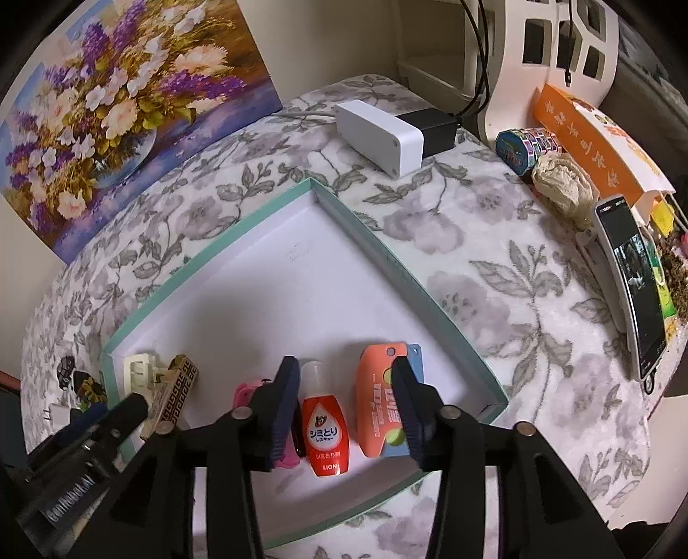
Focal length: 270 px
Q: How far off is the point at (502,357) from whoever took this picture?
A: 158 mm.
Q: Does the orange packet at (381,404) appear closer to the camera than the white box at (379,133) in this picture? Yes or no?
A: Yes.
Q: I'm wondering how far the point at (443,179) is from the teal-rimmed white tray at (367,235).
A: 112 mm.
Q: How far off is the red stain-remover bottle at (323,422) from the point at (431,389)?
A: 82 mm.
